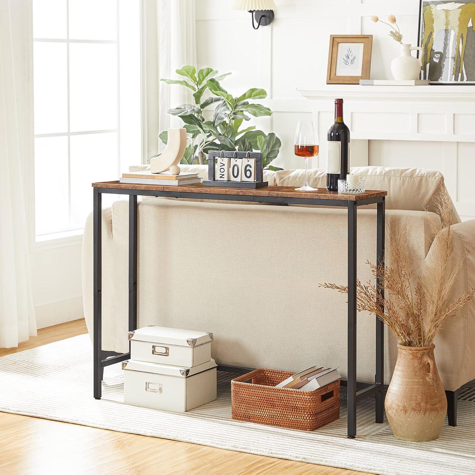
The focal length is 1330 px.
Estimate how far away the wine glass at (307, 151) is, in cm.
487.1
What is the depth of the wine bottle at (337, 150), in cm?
487.1
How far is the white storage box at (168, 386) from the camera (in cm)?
540.4
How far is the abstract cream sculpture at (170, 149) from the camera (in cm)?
541.7
